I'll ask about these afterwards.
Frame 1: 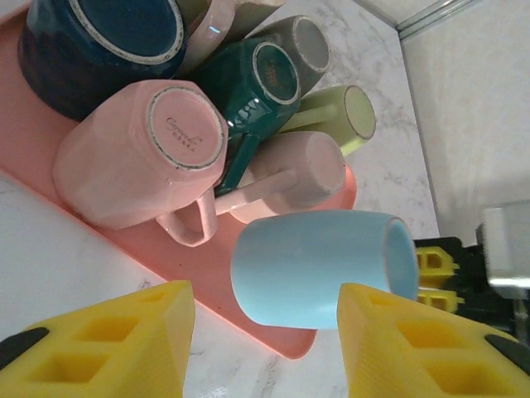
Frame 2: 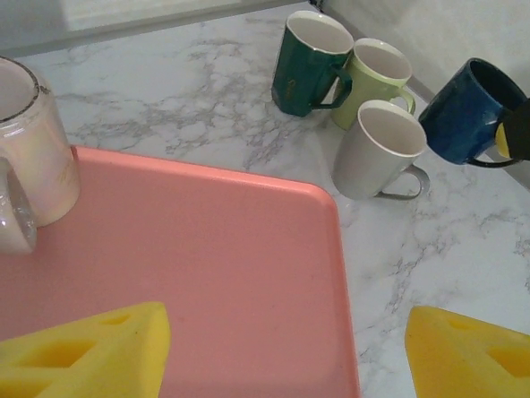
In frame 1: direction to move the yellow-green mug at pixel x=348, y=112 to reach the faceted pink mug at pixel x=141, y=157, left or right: left
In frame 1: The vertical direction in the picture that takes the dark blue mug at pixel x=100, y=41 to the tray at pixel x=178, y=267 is down.
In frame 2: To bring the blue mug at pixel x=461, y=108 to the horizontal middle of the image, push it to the left.
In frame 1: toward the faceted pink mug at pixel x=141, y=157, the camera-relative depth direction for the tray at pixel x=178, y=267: closer
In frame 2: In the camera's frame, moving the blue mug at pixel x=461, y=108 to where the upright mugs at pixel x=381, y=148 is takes 9.0 cm to the left, 4.6 cm down and 1.7 cm back.
